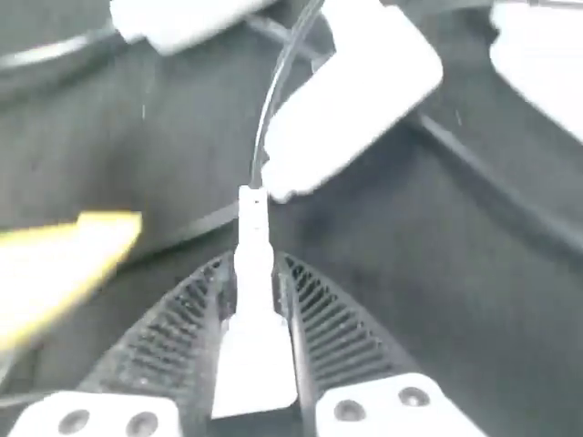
Question: In terms of distance to the camera, which is greater: the white plug seen at column 256, row 319 or pixel column 461, row 50?
Answer: Pixel column 461, row 50

Question: I want to know how far pixel column 443, row 248 is from the camera. Answer in cm.
Answer: Roughly 14.1 cm

Question: Estimate how far from the lens pixel column 507, row 34 is. Answer in cm.
Answer: Roughly 13.0 cm

Question: is pixel column 391, row 228 more distant from the lens than pixel column 311, row 411
Write 1 for yes and 0 for no.
Answer: 1

Question: Quick one: depth of pixel column 304, row 239? Answer in cm.
Answer: Roughly 14.7 cm

Question: Depth to pixel column 170, row 32, please. Answer in cm.
Answer: Roughly 13.8 cm

